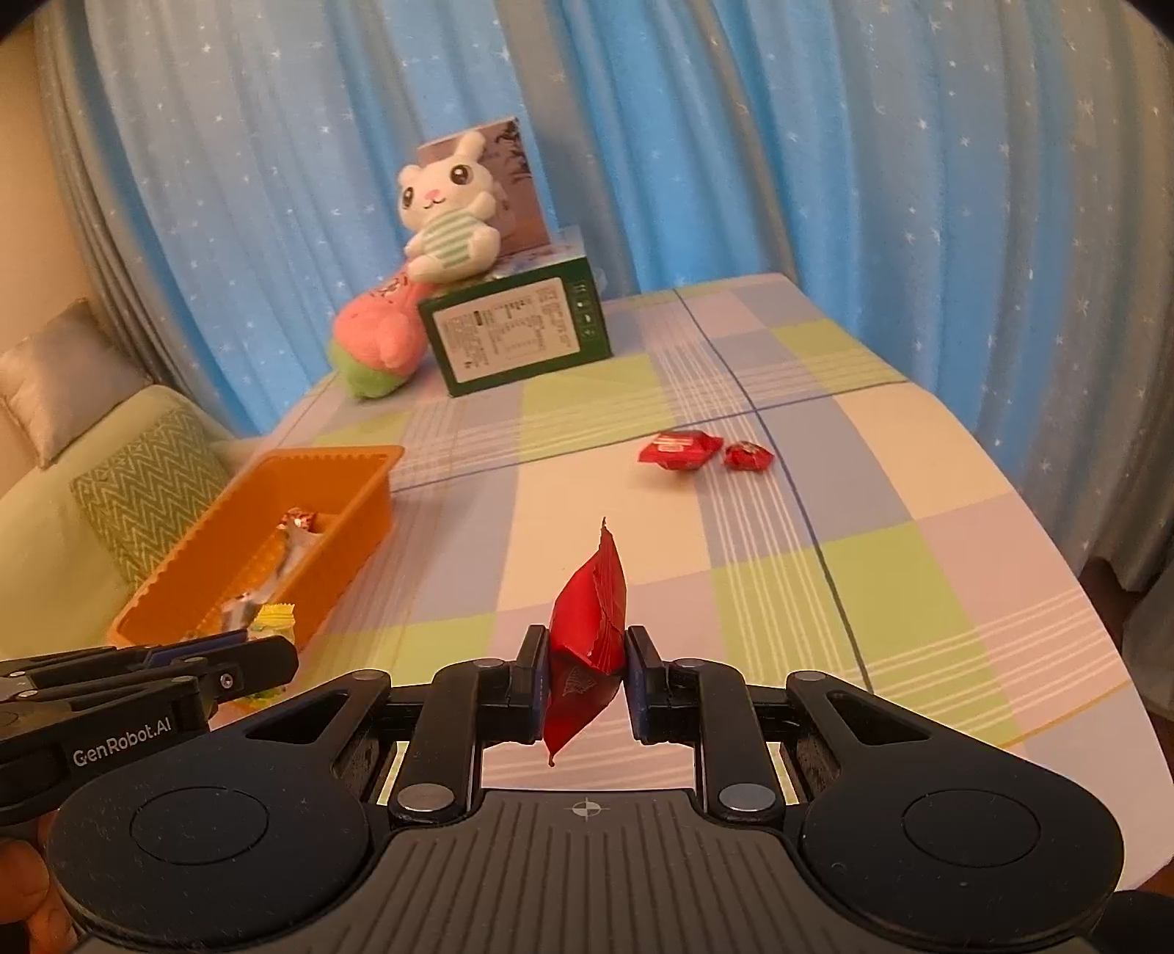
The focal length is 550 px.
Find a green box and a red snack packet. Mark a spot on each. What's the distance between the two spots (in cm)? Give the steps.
Green box: at (532, 316), depth ≈ 59.6 cm
Red snack packet: at (593, 601), depth ≈ 13.3 cm
Offset across the image ≈ 24.8 cm
Depth offset = 59.6 - 13.3 = 46.3 cm
Straight-line distance = √(offset across the image² + depth offset²) = √(24.8² + 46.3²) = 52.5 cm
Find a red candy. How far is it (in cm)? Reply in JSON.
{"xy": [743, 455], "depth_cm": 41.0}
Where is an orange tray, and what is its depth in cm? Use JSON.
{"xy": [230, 548], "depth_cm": 46.7}
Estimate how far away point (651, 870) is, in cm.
4.6
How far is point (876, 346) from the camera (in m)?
0.859
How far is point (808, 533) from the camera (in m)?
0.351
